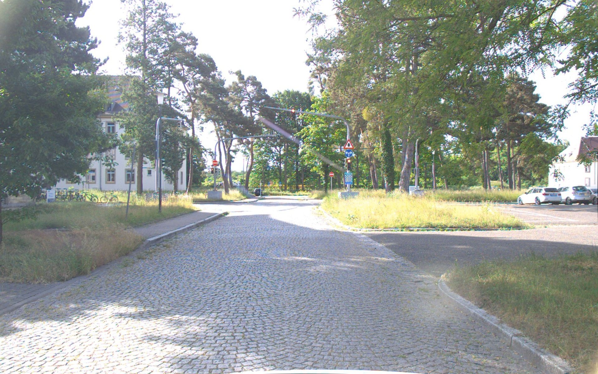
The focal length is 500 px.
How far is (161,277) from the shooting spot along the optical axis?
889cm

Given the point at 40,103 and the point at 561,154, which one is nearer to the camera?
the point at 561,154

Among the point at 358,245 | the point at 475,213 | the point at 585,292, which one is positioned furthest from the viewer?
the point at 475,213

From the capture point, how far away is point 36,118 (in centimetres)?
1135

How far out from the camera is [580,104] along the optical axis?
343 inches

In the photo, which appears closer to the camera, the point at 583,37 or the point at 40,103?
the point at 583,37

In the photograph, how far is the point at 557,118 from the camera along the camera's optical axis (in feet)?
30.0

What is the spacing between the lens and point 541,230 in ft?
57.7

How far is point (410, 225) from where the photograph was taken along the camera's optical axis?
18.8 meters

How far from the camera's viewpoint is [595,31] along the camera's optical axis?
4.65m

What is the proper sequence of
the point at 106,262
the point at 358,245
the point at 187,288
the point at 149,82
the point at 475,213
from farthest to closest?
1. the point at 149,82
2. the point at 475,213
3. the point at 358,245
4. the point at 106,262
5. the point at 187,288

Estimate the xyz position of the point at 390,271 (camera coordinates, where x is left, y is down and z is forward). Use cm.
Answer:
(-165, 159, 962)

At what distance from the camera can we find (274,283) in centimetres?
800

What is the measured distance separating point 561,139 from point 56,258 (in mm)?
9707

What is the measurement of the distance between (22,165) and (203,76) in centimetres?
4561

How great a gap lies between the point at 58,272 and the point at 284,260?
4.26m

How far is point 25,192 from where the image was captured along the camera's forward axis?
11152 mm

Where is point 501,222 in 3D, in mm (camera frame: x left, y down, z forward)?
(-7505, 1384, 19088)

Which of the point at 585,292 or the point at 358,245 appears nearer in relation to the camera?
the point at 585,292

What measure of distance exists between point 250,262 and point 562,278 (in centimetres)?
563

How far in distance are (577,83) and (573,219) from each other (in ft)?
52.2

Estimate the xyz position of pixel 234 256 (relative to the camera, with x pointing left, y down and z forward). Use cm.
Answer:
(153, 152, 1117)

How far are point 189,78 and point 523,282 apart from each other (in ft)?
176
